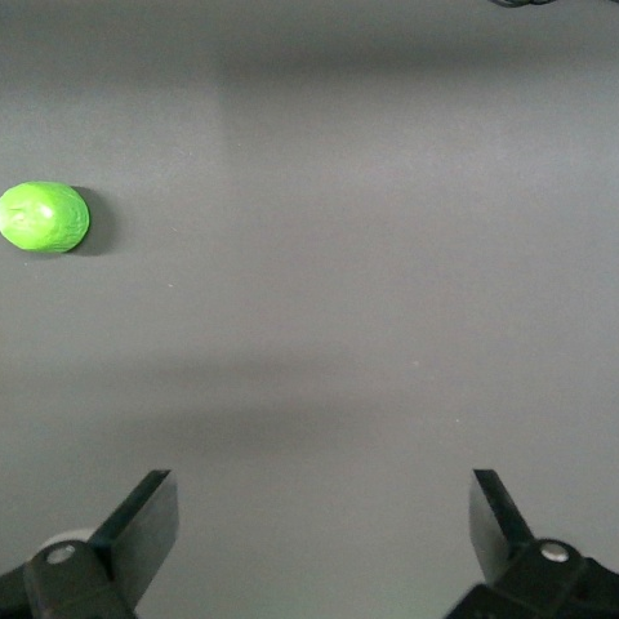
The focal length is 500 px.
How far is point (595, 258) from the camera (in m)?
0.556
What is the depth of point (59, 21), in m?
0.513
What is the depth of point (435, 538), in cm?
62.1
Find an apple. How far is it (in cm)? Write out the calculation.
Position in the image: (44, 216)
Edges: (43, 182), (43, 252)
Size in pixels = 252 - 182 = 70 px
Physical size ≈ 7.0 cm
Depth = focal length * physical size / size in pixels = 500 * 7.0 / 70 = 50.0 cm
